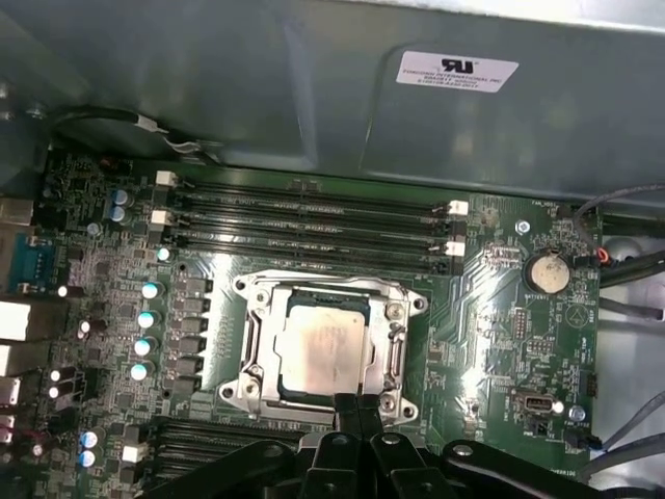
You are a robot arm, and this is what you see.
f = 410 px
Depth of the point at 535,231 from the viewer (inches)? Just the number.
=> 8.7
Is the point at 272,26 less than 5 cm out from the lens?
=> no
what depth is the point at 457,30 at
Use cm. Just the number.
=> 9.4
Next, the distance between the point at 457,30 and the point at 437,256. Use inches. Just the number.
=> 5.2
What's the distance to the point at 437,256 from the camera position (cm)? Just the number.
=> 21.3
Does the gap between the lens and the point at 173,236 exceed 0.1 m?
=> yes
